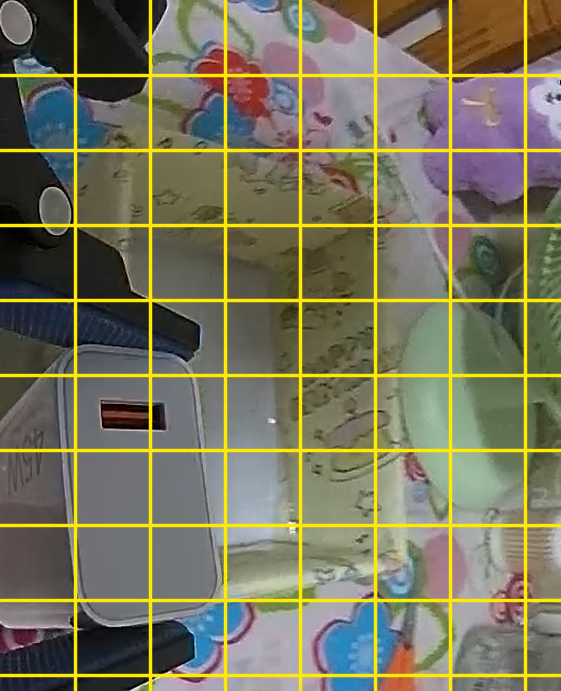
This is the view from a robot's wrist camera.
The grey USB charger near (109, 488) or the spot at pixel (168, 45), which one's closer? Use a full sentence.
In this photo, of the spot at pixel (168, 45) and the grey USB charger near (109, 488), the one closer to the camera is the grey USB charger near (109, 488).
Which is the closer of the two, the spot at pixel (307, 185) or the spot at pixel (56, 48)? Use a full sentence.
Between the spot at pixel (56, 48) and the spot at pixel (307, 185), the nearer to the camera turns out to be the spot at pixel (56, 48).
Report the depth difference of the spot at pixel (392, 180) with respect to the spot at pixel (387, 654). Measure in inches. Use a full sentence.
Measured from the camera, the spot at pixel (392, 180) sits behind the spot at pixel (387, 654) by 4.7 inches.
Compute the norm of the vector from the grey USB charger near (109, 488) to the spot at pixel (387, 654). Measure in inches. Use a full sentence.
The spot at pixel (387, 654) lies at a distance from the grey USB charger near (109, 488) of about 15.1 inches.
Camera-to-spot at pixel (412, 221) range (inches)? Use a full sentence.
The photo places the spot at pixel (412, 221) at a depth of 21.3 inches.
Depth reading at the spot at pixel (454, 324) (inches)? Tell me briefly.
The depth of the spot at pixel (454, 324) is 20.5 inches.
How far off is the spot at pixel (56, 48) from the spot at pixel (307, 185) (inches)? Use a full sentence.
The segment joining the spot at pixel (307, 185) and the spot at pixel (56, 48) has a length of 8.3 inches.
